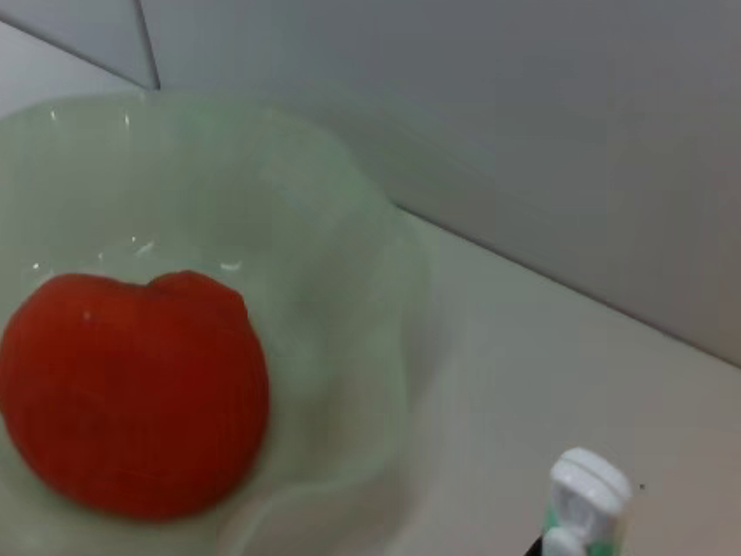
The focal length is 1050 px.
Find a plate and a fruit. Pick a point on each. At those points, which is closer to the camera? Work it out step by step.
Plate: at (351, 250), depth: about 38.5 cm
Fruit: at (131, 391), depth: about 31.9 cm
Comparison: 31.9 < 38.5
Answer: fruit
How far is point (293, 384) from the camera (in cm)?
38.4
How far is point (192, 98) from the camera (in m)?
0.415
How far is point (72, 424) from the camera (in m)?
0.324
